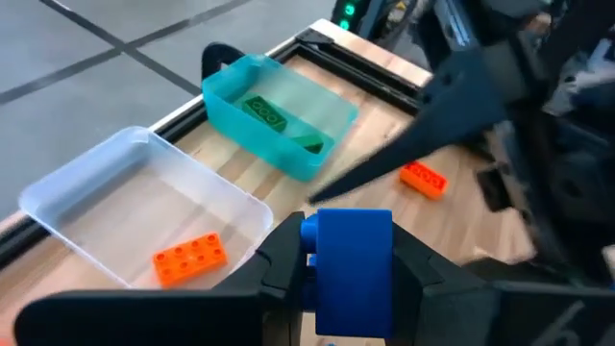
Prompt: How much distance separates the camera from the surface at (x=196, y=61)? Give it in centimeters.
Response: Its depth is about 183.9 centimeters.

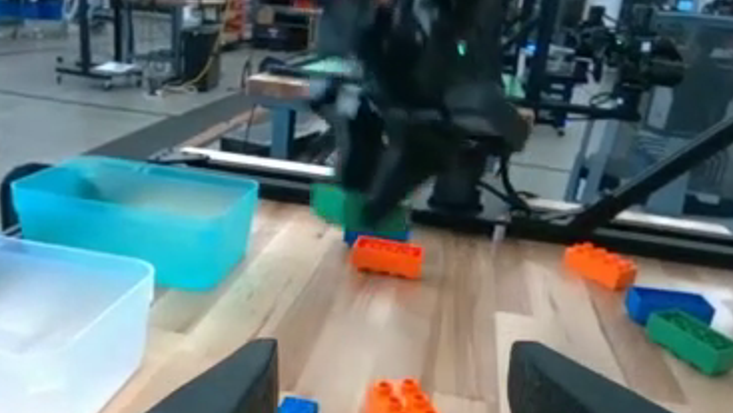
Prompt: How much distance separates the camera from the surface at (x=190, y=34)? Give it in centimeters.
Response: Its depth is about 451.4 centimeters.

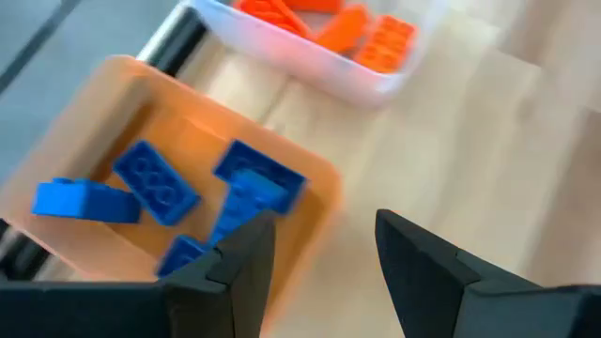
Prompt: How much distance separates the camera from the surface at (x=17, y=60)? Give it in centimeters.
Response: Its depth is about 133.7 centimeters.

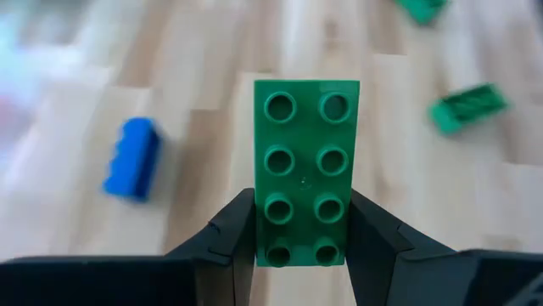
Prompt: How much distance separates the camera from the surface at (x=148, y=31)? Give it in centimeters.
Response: Its depth is about 29.9 centimeters.

